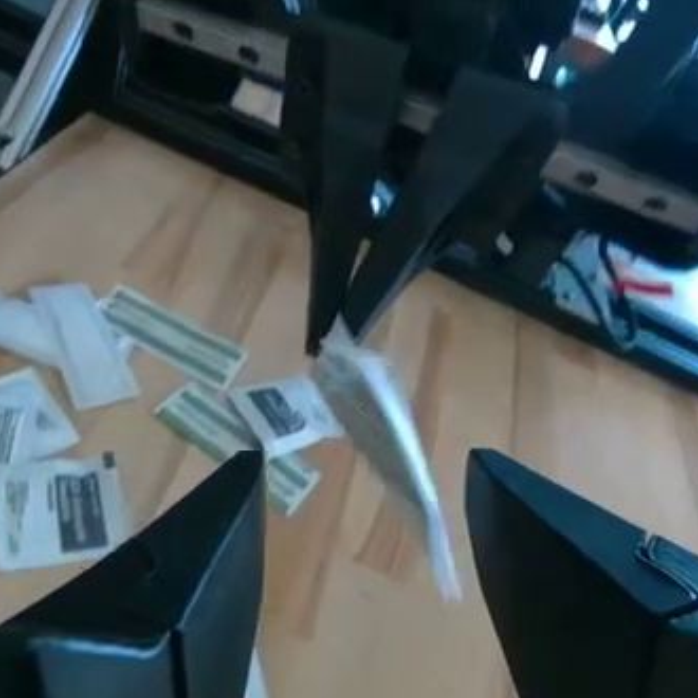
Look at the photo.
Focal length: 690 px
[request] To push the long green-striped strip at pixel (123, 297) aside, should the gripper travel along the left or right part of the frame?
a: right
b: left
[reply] b
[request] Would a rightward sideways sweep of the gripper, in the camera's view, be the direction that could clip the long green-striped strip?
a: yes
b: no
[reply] b
